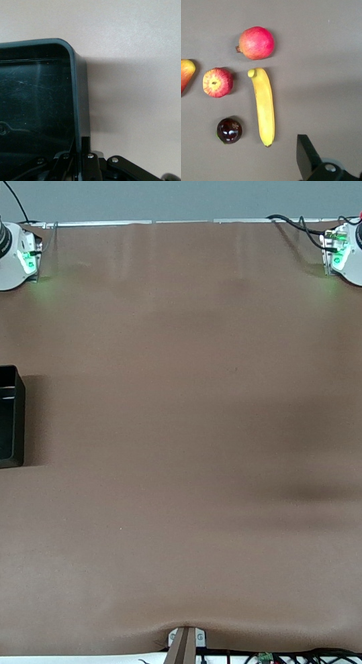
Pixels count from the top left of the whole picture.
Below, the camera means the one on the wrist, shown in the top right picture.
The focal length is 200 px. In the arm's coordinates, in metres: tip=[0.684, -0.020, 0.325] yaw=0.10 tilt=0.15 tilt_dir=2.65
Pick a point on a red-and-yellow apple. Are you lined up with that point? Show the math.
Red-and-yellow apple: at (217, 82)
Going straight down, the gripper lands at: (262, 96)
Error right in the picture: about -0.097 m
Error up in the picture: about 0.034 m
Picture right, in the arm's axes = (cos(yaw), sin(yaw)) = (cos(0.10), sin(0.10)) = (0.995, 0.100)
Picture up, in the arm's axes = (-sin(yaw), cos(yaw)) = (-0.100, 0.995)
Move = error right * picture right + error up * picture up = -0.097 * (0.995, 0.100) + 0.034 * (-0.100, 0.995) = (-0.100, 0.024) m
Target = tip + move = (0.684, -0.020) + (-0.100, 0.024) = (0.584, 0.004) m
Length of the move = sqrt((-0.100)^2 + 0.024^2) = 0.103 m
Lined up (within 0.02 m)? 0.103 >= 0.02, so no
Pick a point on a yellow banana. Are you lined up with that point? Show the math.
Yellow banana: at (263, 106)
Going straight down, the gripper lands at: (262, 96)
Error right in the picture: about 0.002 m
Error up in the picture: about -0.020 m
Picture right, in the arm's axes = (cos(yaw), sin(yaw)) = (cos(0.10), sin(0.10)) = (0.995, 0.100)
Picture up, in the arm's axes = (-sin(yaw), cos(yaw)) = (-0.100, 0.995)
Move = error right * picture right + error up * picture up = 0.002 * (0.995, 0.100) + (-0.020) * (-0.100, 0.995) = (0.004, -0.020) m
Target = tip + move = (0.684, -0.020) + (0.004, -0.020) = (0.688, -0.040) m
Length of the move = sqrt(0.004^2 + (-0.020)^2) = 0.02040 m
Lined up (within 0.02 m)? 0.02040 >= 0.02, so no
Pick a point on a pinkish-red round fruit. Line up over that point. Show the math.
Pinkish-red round fruit: at (256, 43)
Going straight down, the gripper lands at: (262, 96)
Error right in the picture: about -0.008 m
Error up in the picture: about 0.116 m
Picture right, in the arm's axes = (cos(yaw), sin(yaw)) = (cos(0.10), sin(0.10)) = (0.995, 0.100)
Picture up, in the arm's axes = (-sin(yaw), cos(yaw)) = (-0.100, 0.995)
Move = error right * picture right + error up * picture up = -0.008 * (0.995, 0.100) + 0.116 * (-0.100, 0.995) = (-0.020, 0.115) m
Target = tip + move = (0.684, -0.020) + (-0.020, 0.115) = (0.664, 0.095) m
Length of the move = sqrt((-0.020)^2 + 0.115^2) = 0.117 m
Lined up before moving (within 0.02 m)? 0.117 >= 0.02, so no
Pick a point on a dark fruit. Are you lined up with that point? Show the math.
Dark fruit: at (229, 130)
Going straight down, the gripper lands at: (262, 96)
Error right in the picture: about -0.077 m
Error up in the picture: about -0.077 m
Picture right, in the arm's axes = (cos(yaw), sin(yaw)) = (cos(0.10), sin(0.10)) = (0.995, 0.100)
Picture up, in the arm's axes = (-sin(yaw), cos(yaw)) = (-0.100, 0.995)
Move = error right * picture right + error up * picture up = -0.077 * (0.995, 0.100) + (-0.077) * (-0.100, 0.995) = (-0.069, -0.084) m
Target = tip + move = (0.684, -0.020) + (-0.069, -0.084) = (0.615, -0.104) m
Length of the move = sqrt((-0.069)^2 + (-0.084)^2) = 0.109 m
Lined up (within 0.02 m)? 0.109 >= 0.02, so no
